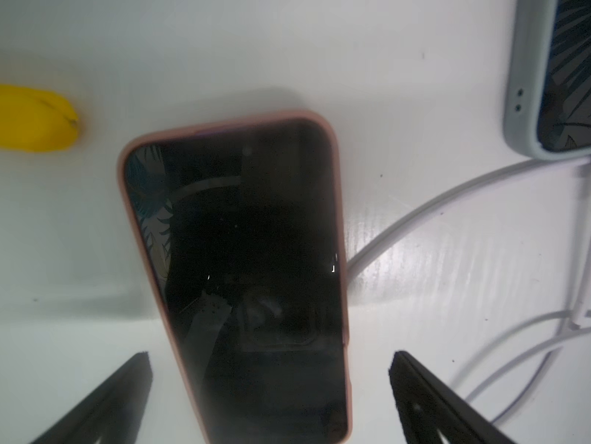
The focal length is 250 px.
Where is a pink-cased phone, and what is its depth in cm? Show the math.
Location: (241, 250)
Endpoints: (152, 288), (345, 275)
Size in the image = sqrt((345 - 152)^2 + (288 - 275)^2) = 193 px
True size: about 7.6 cm
Depth = focal length * true size / size in the image = 250 * 7.6 / 193 = 9.8 cm
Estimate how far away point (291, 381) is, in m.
0.116
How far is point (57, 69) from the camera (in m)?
0.080
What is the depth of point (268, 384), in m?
0.117
